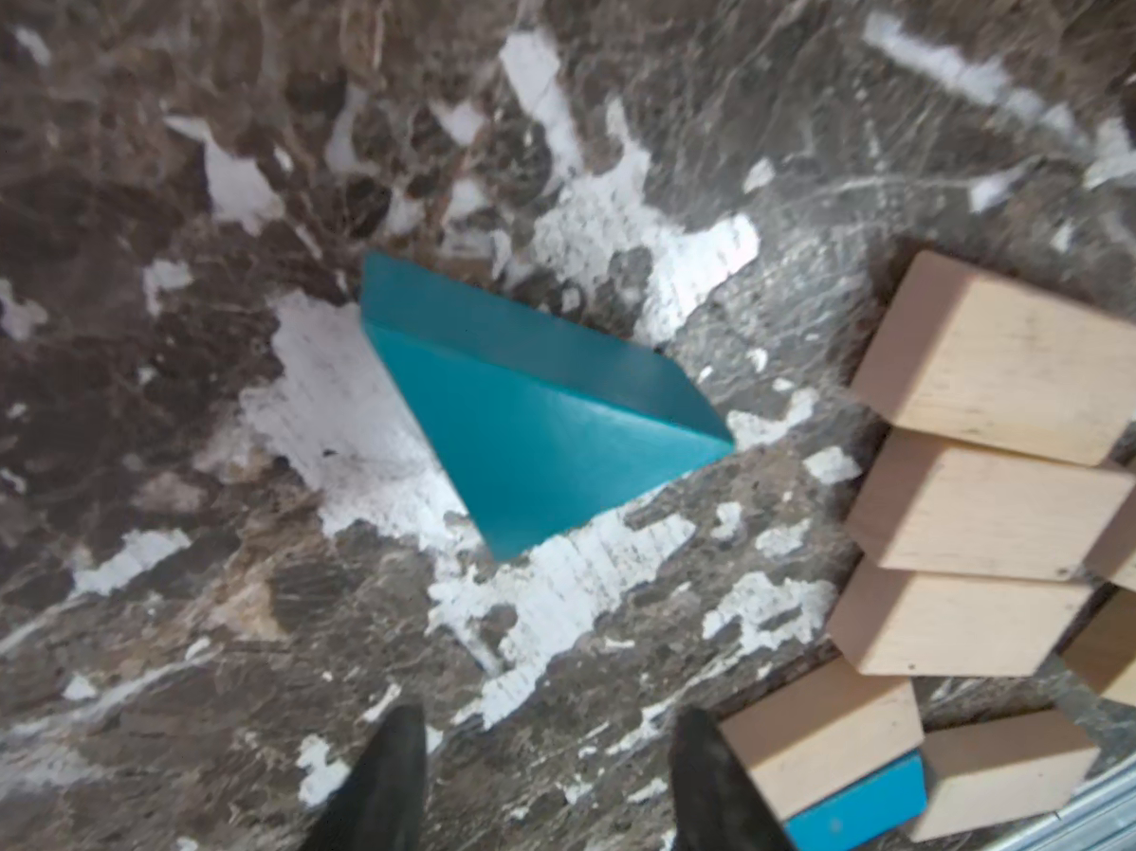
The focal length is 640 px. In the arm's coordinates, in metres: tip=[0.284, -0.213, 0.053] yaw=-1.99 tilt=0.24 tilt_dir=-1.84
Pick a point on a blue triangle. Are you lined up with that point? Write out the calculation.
Blue triangle: at (525, 416)
Where the gripper would land: (502, 556)
Gap right in the image ≈ -0.001 m
Gap up in the image ≈ 0.047 m
Image right, in the arm's axes = (cos(yaw), sin(yaw)) = (cos(-1.99), sin(-1.99)) = (-0.407, -0.913)
Image up, in the arm's axes = (-sin(yaw), cos(yaw)) = (0.913, -0.407)
Move = gap right * image right + gap up * image up = -0.001 * (-0.407, -0.913) + 0.047 * (0.913, -0.407) = (0.043, -0.018) m
New position = tip + move = (0.284, -0.213) + (0.043, -0.018) = (0.327, -0.231) m
Distance to move = sqrt(0.043^2 + (-0.018)^2) = 0.047 m
Lined up (within 0.02 m)? 0.047 >= 0.02, so no
